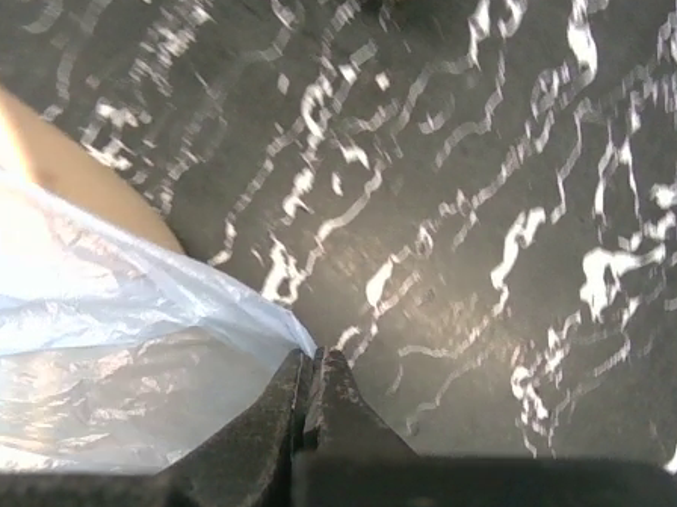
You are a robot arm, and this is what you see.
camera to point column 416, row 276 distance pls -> 0.384 metres
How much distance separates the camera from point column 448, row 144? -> 0.392 metres
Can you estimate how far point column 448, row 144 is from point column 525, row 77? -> 0.062 metres
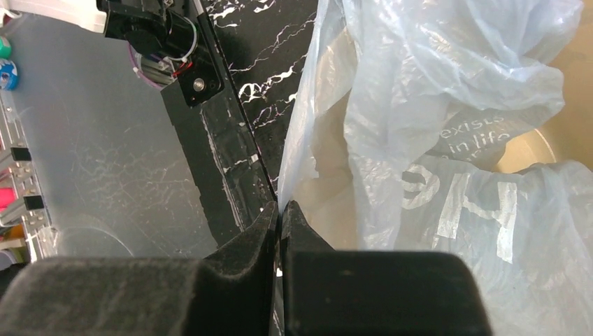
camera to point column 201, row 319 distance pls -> 0.042 metres
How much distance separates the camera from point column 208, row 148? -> 0.465 metres
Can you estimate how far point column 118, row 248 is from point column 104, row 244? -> 0.037 metres
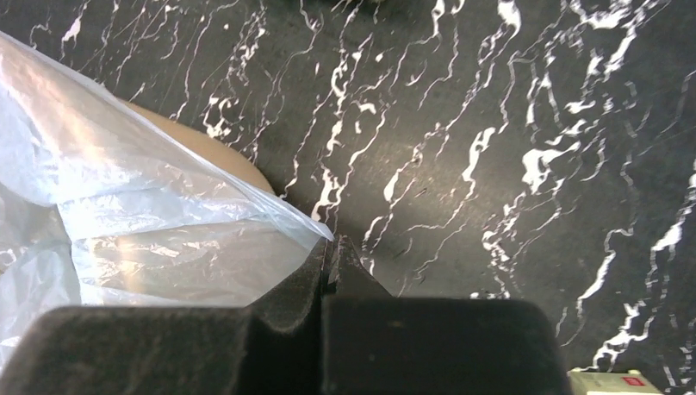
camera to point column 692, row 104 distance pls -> 0.311 metres
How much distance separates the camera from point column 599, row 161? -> 0.321 metres
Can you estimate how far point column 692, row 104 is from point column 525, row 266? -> 0.195 metres
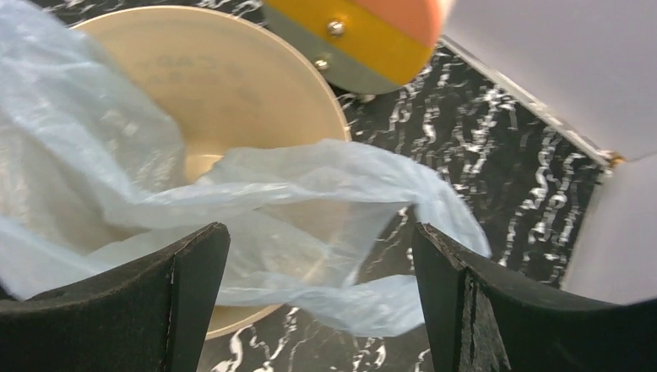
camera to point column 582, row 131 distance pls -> 0.678 metres
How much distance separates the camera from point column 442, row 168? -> 0.581 metres
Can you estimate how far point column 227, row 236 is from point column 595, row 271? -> 0.641 metres
